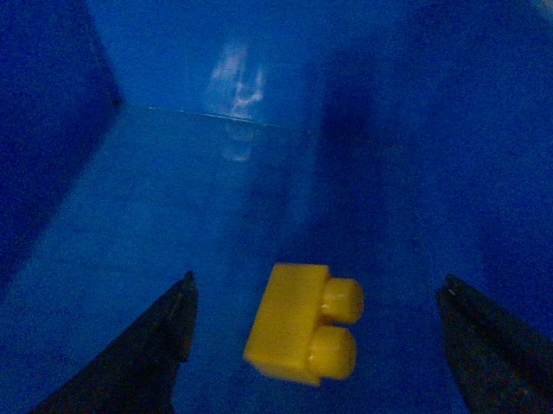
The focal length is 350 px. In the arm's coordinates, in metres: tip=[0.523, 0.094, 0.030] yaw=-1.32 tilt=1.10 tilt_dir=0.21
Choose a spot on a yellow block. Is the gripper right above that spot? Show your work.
Yellow block: at (302, 323)
Where the gripper would land: (291, 355)
Offset right in the picture ≈ 0.006 m
Offset up in the picture ≈ 0.016 m
Picture right, in the arm's axes = (cos(yaw), sin(yaw)) = (cos(-1.32), sin(-1.32)) = (0.248, -0.969)
Picture up, in the arm's axes = (-sin(yaw), cos(yaw)) = (0.969, 0.248)
Move = offset right × picture right + offset up × picture up = 0.006 × (0.248, -0.969) + 0.016 × (0.969, 0.248) = (0.017, -0.002) m
Goal = tip + move = (0.523, 0.094) + (0.017, -0.002) = (0.540, 0.092) m
Distance to move = √(0.017² + (-0.002)²) = 0.017 m
Lined up (within 0.02 m)? 0.017 < 0.02, so yes
